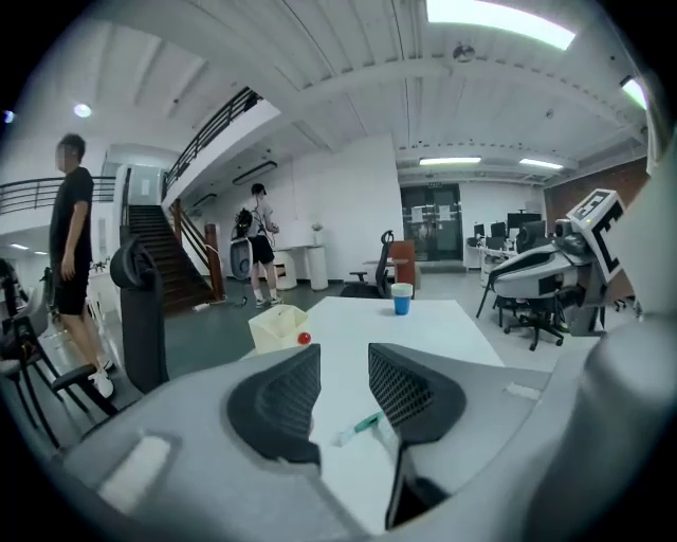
> Judging from the image, how far is point (x=279, y=216) from point (x=252, y=147)?
A: 2.70 m
B: 1.40 m
C: 5.20 m
B
> How far off is point (x=331, y=174) from point (x=221, y=246)?
A: 7.24 m
B: 1.70 m
C: 0.83 m
D: 3.51 m
D
> Distance between point (x=433, y=269) and point (x=237, y=169) please
A: 3.04 m
B: 18.83 m
C: 10.26 m
D: 5.59 m
D
